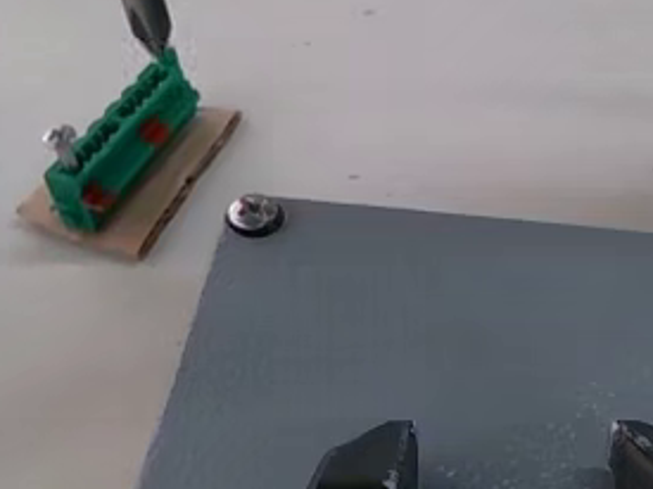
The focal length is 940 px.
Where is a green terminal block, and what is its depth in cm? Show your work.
Position in the image: (129, 150)
Endpoints: (100, 119), (150, 167)
Apparent size = √((150 − 100)² + (167 − 119)²) = 69 px
Actual size ≈ 1.5 cm
Distance from the camera = focal length × actual size ÷ apparent size = 940 × 1.5 ÷ 69 = 20.4 cm
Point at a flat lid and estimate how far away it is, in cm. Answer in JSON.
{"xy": [473, 321], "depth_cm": 11.9}
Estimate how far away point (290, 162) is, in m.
0.218
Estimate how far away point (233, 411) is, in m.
0.109
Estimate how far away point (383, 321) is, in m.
0.118
